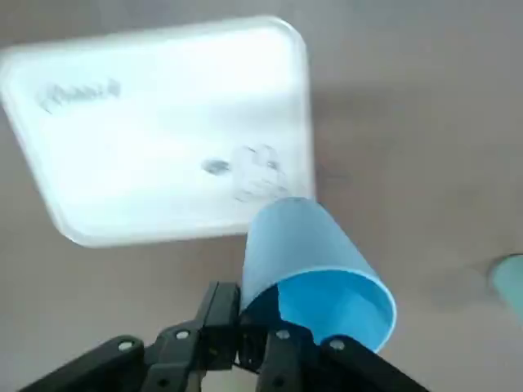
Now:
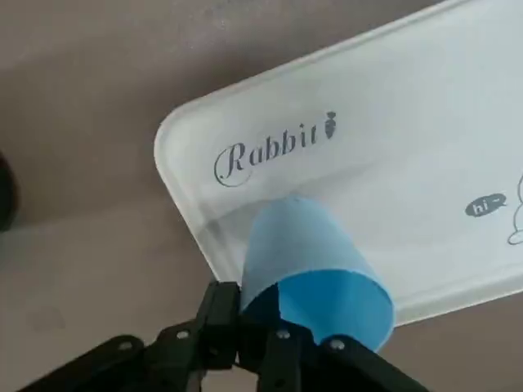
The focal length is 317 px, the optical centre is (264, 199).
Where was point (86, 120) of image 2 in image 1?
out of view
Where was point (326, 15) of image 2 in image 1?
[108, 18]
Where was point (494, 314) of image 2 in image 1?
[231, 250]
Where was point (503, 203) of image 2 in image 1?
[227, 167]
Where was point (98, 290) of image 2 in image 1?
out of view
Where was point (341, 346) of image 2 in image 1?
on the gripper
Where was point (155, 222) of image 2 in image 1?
out of view
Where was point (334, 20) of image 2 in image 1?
[113, 22]
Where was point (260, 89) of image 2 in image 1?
[67, 52]
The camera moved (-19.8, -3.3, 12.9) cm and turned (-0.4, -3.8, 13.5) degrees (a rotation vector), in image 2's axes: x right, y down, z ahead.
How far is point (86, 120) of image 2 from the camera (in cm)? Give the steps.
Same point in image 1: out of view, so can't triangulate
Depth by eye ~ 19.7 cm
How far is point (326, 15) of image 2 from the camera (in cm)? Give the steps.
Same point in image 1: (108, 18)
Lens distortion: small
Corrected for the turn = (108, 18) rotated by (0.4, 3.8, -13.5) degrees = (96, 59)
Parallax in x = 96 - 326 = -230 px
Pixels from centre = 96 - 264 = -168 px
Depth = (focal length * move right - pixels from centre * move ahead) / parallax = (317 * (-19.8) - (-168) * 12.9) / (-230) = (-6276.6 - (-2167.2)) / (-230) = -4109.4 / (-230) = 17.9 cm
